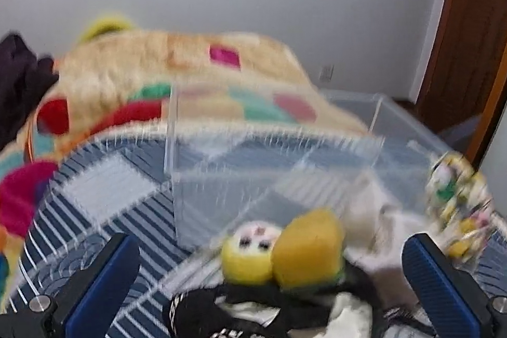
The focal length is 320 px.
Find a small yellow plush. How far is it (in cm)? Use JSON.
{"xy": [306, 256], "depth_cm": 16.4}
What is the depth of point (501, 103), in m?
1.102
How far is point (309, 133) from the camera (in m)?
0.416
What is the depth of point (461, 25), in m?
1.801
